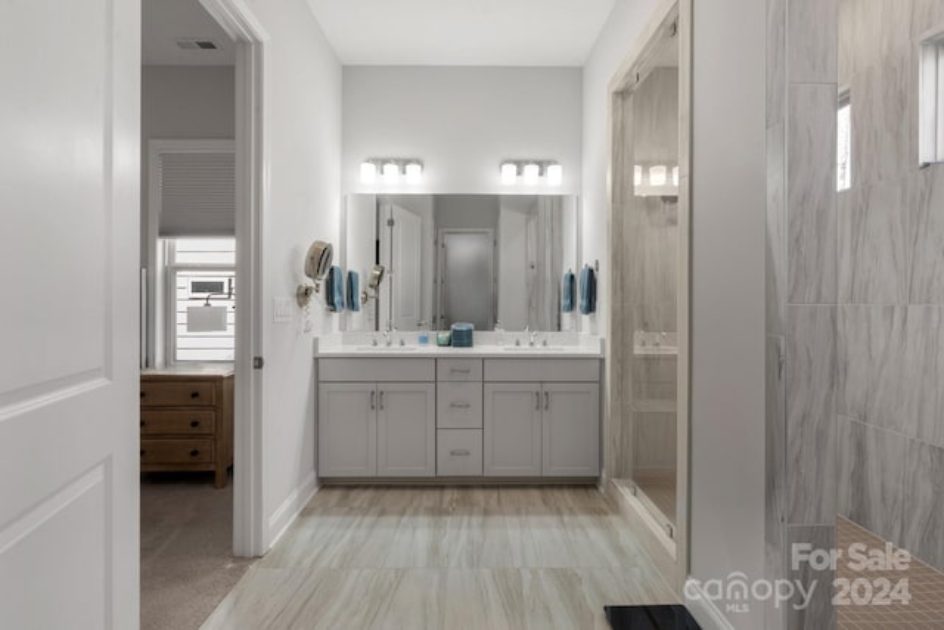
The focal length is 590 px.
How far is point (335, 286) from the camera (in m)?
3.80
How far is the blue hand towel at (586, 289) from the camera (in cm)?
374.4
